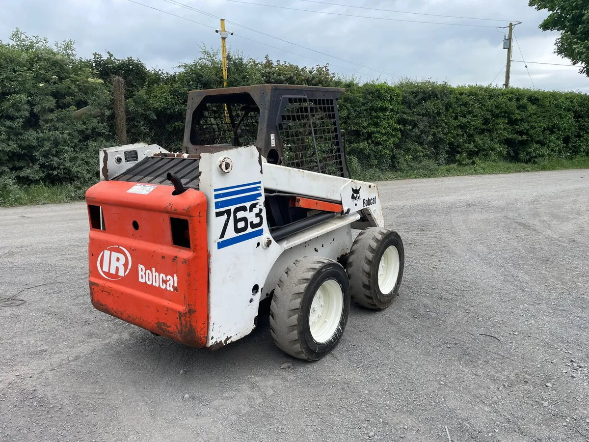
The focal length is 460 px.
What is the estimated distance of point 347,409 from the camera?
299 cm

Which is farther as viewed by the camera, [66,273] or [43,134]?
[43,134]

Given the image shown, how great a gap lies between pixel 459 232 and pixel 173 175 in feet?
19.6

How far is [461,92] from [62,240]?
50.0 ft

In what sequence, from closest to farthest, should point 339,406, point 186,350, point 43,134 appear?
point 339,406 < point 186,350 < point 43,134

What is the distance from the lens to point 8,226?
7.98 metres

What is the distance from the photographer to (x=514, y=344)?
3.92m

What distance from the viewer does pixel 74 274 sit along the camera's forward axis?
559 cm

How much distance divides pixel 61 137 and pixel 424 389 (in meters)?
10.2

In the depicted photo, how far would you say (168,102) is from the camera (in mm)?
12102

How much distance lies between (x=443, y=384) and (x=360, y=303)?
1.27 metres

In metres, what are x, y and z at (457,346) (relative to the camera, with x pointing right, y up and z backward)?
(1.36, -1.05, -3.86)

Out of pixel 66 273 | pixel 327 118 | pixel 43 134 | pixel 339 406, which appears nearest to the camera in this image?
pixel 339 406

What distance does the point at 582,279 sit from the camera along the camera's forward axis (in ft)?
18.0

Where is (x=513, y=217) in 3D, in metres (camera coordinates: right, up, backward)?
(4.16, 0.07, -8.78)

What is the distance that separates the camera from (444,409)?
118 inches

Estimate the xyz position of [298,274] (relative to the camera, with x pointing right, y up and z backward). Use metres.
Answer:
(0.03, -0.40, -3.39)

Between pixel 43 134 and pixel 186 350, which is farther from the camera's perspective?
pixel 43 134

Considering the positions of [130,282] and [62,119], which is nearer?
[130,282]

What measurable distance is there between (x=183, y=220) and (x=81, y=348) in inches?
67.5

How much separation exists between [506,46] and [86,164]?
26.2 metres

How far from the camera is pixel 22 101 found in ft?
33.4

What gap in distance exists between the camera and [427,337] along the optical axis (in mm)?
4035
